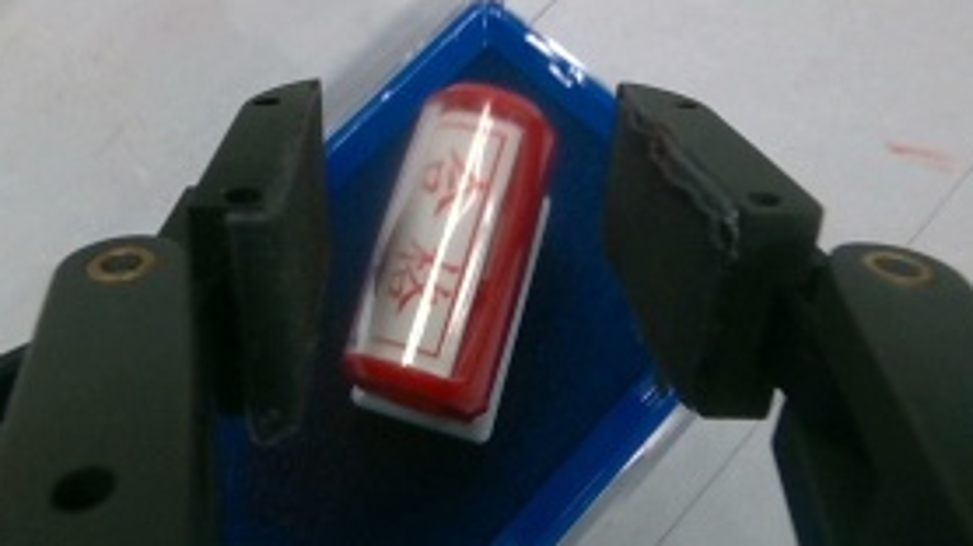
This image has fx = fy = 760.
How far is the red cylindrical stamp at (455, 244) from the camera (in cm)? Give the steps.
True size ≈ 5.3 cm
Edges: (410, 418), (497, 89)
Apparent size = √((497 - 410)² + (418 - 89)²) = 340 px
Depth = focal length · true size / apparent size = 760 · 5.3 / 340 = 11.8 cm
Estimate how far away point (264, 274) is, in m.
0.082
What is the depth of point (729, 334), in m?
0.083
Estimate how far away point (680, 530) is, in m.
0.143
